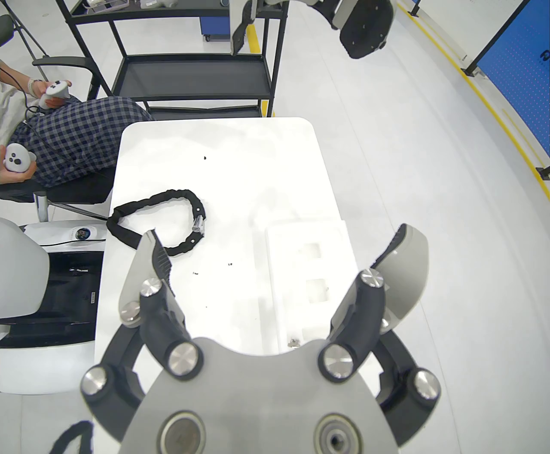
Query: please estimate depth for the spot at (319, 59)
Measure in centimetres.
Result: 191 centimetres
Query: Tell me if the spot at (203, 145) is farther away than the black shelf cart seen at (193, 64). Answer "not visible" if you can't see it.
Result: Nope
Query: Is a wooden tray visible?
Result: Nope
